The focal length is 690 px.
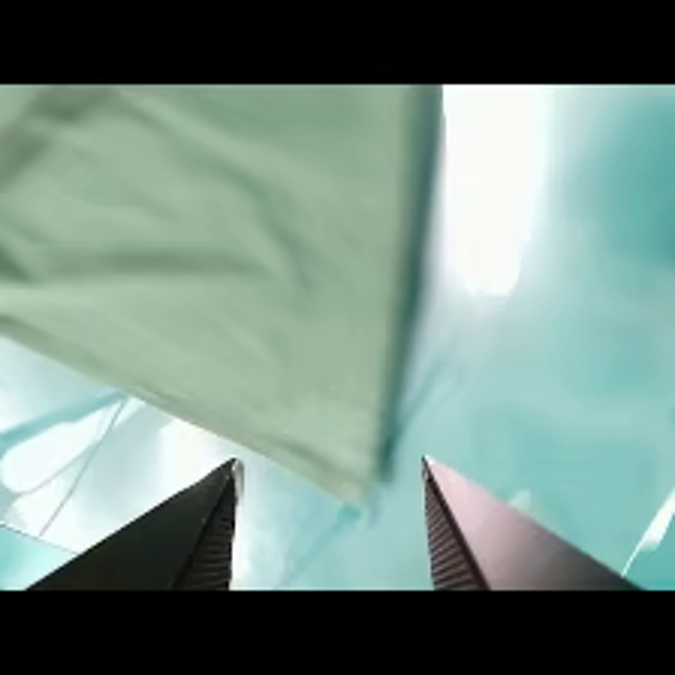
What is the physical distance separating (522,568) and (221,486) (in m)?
0.065

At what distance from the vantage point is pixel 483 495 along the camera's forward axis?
14.0 centimetres

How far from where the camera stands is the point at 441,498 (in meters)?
0.144

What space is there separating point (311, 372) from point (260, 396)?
1.38 inches

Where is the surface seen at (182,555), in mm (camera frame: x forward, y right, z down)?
(123, -20, 32)

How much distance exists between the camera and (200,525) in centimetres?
13.2

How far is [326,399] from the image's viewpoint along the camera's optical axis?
321mm

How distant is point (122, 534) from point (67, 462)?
0.345m

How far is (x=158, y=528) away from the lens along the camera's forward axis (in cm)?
12.7

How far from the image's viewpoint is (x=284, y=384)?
328 mm

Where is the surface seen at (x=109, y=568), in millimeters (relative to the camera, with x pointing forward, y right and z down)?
(111, -30, 31)

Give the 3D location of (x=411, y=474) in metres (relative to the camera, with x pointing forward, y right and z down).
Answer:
(0.322, 0.055, 0.047)

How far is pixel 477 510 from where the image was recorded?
5.20 inches

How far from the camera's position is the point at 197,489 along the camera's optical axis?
147 millimetres

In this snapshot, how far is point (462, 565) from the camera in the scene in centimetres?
13.2

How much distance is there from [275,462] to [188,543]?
0.234 m
